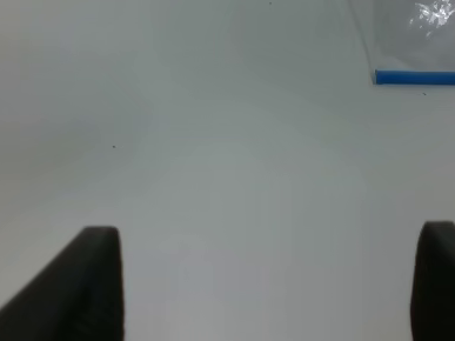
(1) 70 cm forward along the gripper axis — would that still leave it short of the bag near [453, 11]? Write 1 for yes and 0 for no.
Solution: 0
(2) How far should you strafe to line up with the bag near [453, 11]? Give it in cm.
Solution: Something like 13.0 cm to the right.
